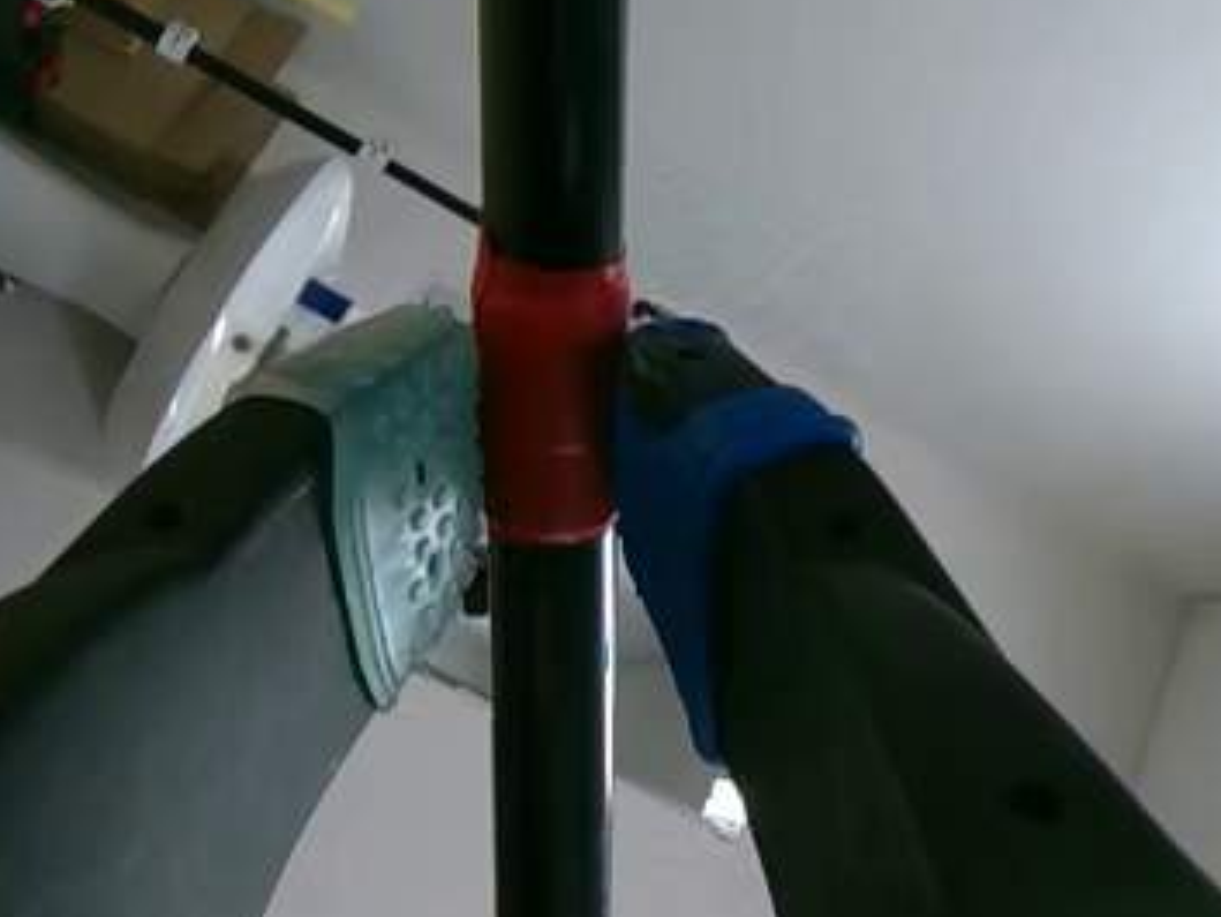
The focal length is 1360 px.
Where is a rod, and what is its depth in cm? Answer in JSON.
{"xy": [548, 901], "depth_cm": 13.0}
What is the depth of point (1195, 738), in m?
2.475
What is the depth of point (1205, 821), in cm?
233.2
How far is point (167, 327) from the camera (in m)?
2.087
